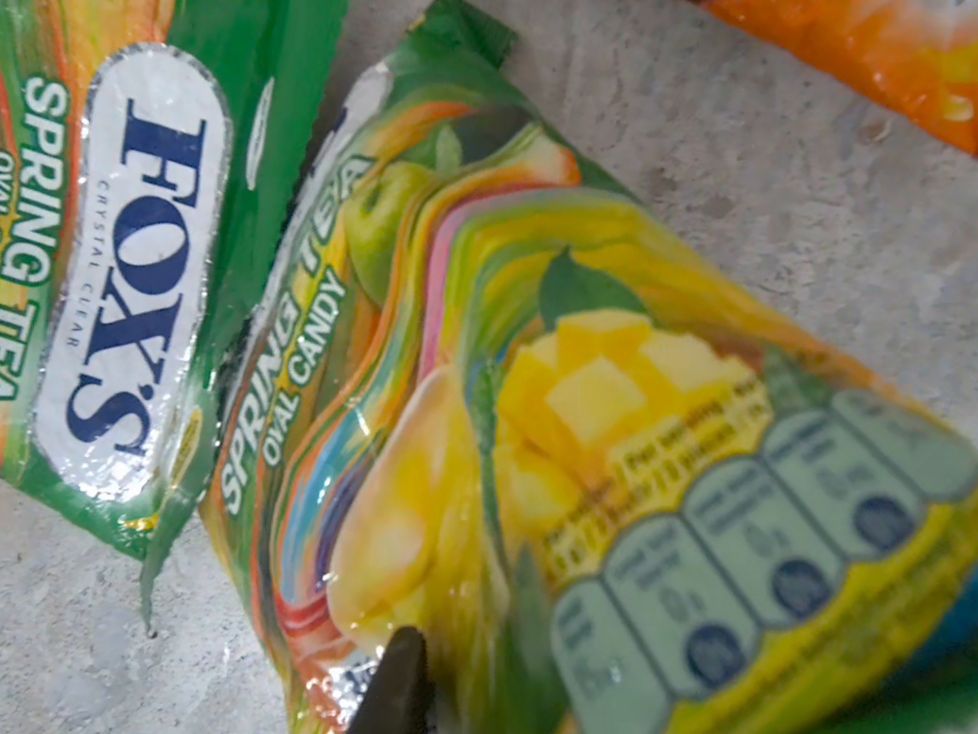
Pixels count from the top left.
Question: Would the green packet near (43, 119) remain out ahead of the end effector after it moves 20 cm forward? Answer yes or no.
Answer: no

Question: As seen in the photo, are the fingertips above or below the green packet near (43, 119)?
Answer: The fingertips appear below the green packet near (43, 119) in the photo.

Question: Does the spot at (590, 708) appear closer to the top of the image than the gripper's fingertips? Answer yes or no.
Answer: No.

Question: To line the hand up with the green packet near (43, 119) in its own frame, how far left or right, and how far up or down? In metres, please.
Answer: The gripper should go 0.100 m left and 0.056 m up.

